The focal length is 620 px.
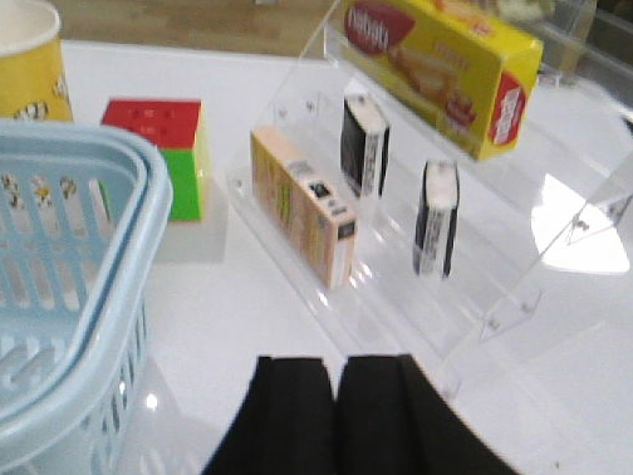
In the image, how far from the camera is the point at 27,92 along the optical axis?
0.52 m

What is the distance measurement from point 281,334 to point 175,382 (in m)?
0.09

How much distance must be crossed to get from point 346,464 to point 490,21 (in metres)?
0.41

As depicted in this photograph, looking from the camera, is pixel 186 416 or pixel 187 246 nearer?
pixel 186 416

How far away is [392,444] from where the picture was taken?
0.09m

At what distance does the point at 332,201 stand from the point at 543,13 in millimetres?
210

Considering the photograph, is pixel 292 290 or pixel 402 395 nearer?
pixel 402 395

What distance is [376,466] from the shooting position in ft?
0.28

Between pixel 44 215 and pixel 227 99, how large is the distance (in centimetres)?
39.2

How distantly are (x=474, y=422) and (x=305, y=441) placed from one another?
41.2cm

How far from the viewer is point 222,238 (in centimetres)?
59.9

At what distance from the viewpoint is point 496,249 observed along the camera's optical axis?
1.989ft

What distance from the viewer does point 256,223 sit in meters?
0.61

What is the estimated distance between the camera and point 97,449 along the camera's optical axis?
0.36 m

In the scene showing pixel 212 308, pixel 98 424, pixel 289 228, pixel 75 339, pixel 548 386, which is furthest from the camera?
pixel 289 228

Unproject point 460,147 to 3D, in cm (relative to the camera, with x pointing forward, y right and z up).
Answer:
(46.9, 10.9, 6.8)

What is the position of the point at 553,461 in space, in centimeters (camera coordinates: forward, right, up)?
(44.7, 17.0, -16.1)

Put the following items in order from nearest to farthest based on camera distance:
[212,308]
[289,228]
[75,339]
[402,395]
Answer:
[402,395]
[75,339]
[212,308]
[289,228]

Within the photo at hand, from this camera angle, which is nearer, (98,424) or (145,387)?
(98,424)

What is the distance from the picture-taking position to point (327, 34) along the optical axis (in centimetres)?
57.6

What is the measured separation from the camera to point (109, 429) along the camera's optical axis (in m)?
0.38

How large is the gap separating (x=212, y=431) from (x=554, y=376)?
274mm

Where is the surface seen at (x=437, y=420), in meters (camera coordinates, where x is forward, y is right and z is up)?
(0.092, 0.018, -0.027)
